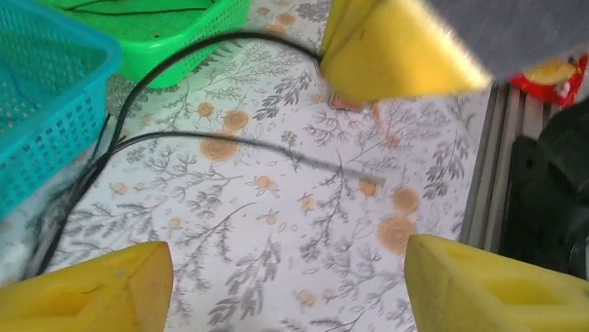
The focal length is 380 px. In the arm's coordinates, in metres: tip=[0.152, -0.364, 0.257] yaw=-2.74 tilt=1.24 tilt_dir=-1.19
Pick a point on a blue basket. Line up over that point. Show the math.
Blue basket: pixel (39, 66)
Spot straight below the gripper: below the picture
Error right in the picture ≈ -0.263 m
Error up in the picture ≈ 0.295 m
Picture right, in the arm's axes = (cos(yaw), sin(yaw)) = (cos(-2.74), sin(-2.74)) = (-0.920, -0.391)
Picture up, in the arm's axes = (-sin(yaw), cos(yaw)) = (0.391, -0.920)
Move = error right × picture right + error up × picture up = -0.263 × (-0.920, -0.391) + 0.295 × (0.391, -0.920) = (0.357, -0.169) m
Goal = tip + move = (0.152, -0.364) + (0.357, -0.169) = (0.509, -0.533) m
Length of the move = √(0.357² + (-0.169)²) = 0.395 m
Lined up before moving (within 0.02 m)? 0.395 ≥ 0.02, so no
